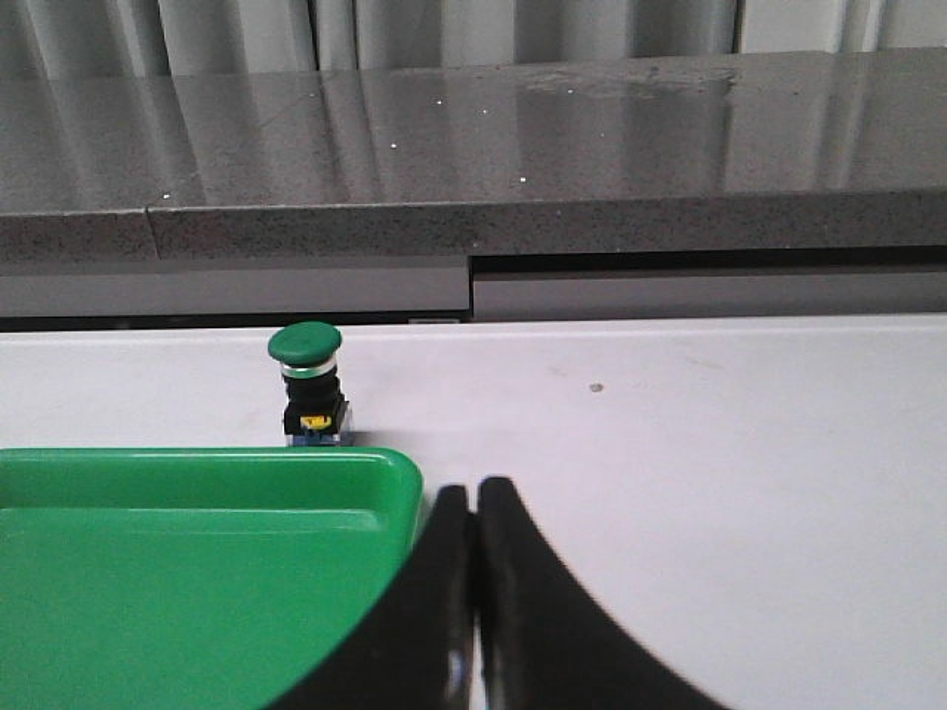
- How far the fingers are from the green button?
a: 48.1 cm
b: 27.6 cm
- b: 27.6 cm
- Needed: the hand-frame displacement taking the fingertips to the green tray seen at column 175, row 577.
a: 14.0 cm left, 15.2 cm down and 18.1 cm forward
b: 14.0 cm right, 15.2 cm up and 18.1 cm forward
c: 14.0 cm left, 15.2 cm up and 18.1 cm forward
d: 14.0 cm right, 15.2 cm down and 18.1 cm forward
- a: 14.0 cm left, 15.2 cm down and 18.1 cm forward
